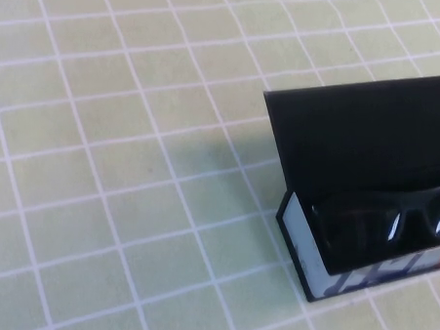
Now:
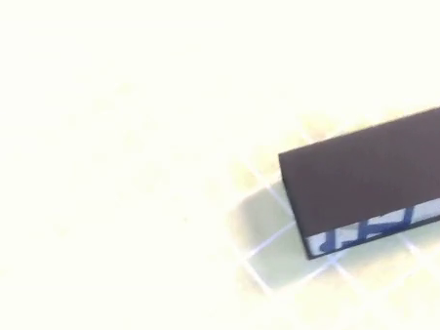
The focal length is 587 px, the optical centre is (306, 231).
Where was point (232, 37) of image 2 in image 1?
[257, 23]
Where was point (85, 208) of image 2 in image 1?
[49, 116]
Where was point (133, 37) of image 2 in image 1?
out of view
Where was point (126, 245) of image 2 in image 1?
[78, 168]
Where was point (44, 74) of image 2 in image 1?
out of view
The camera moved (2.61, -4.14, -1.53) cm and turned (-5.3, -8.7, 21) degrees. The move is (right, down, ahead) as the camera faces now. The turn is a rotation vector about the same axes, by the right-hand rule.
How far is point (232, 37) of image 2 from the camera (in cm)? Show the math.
In image 1: (257, 23)
Lens distortion: small
With the camera's turn undone = (257, 23) rotated by (5.3, 8.7, -21) degrees = (261, -20)
Disparity in y = -20 − 37 = -57 px
Pixels from centre = -20 − 231 = -251 px
Depth = (focal length × move down − pixels from centre × move ahead) / disparity = (587 × (-4.14) − (-251) × (-1.53)) / (-57) = (-2430.18 − 384.03) / (-57) = -2814.21 / (-57) = 49.4 cm
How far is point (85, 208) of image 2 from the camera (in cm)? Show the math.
In image 1: (49, 116)
Lens distortion: small
With the camera's turn undone = (49, 116) rotated by (5.3, 8.7, -21) degrees = (113, 149)
Disparity in y = 149 − 208 = -59 px
Pixels from centre = 149 − 231 = -82 px
Depth = (focal length × move down − pixels from centre × move ahead) / disparity = (587 × (-4.14) − (-82) × (-1.53)) / (-59) = (-2430.18 − 125.46) / (-59) = -2555.64 / (-59) = 43.3 cm
